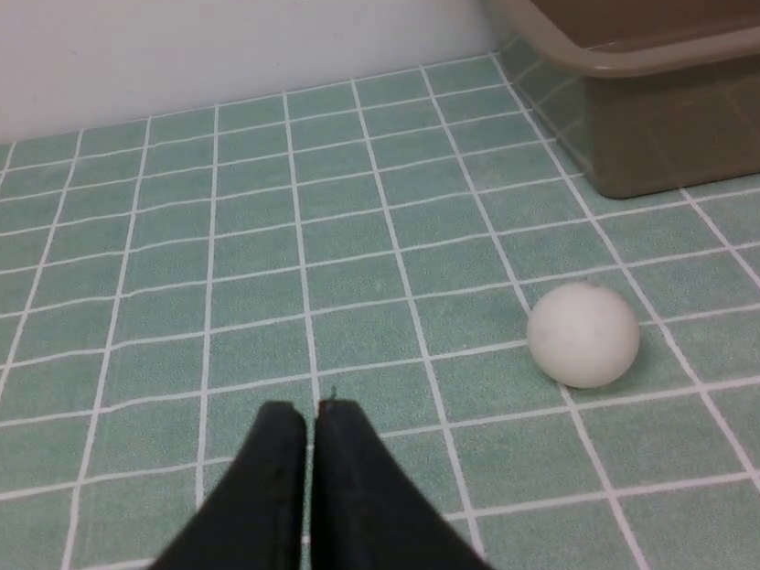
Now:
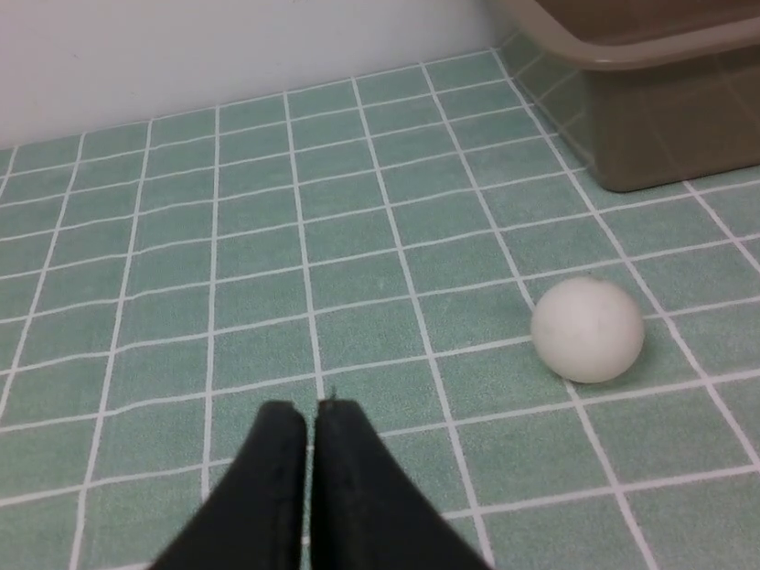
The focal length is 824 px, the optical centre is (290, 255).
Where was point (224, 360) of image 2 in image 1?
[220, 359]
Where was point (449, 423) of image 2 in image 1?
[444, 425]
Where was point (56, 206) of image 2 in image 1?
[53, 202]
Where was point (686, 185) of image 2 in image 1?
[683, 192]
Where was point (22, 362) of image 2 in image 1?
[17, 358]
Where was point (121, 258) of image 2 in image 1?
[118, 255]
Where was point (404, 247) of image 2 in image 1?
[402, 249]
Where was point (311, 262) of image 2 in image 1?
[308, 262]
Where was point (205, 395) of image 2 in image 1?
[200, 394]
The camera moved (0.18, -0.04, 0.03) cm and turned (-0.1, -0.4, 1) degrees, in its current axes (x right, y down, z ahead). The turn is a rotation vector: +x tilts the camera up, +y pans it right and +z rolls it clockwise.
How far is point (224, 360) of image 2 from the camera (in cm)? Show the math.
In image 1: (220, 359)
Lens distortion: small
Without the rotation = (220, 359) rotated by (0.1, 0.4, -1) degrees = (228, 359)
Disparity in x = 228 − 224 = 4 px, too small to triangulate
Estimated depth ≈ 36.0 cm
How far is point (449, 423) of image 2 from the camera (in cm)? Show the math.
In image 1: (444, 425)
Lens distortion: small
Without the rotation = (444, 425) rotated by (0.1, 0.4, -1) degrees = (453, 421)
Disparity in x = 453 − 449 = 4 px, too small to triangulate
Estimated depth ≈ 31.2 cm
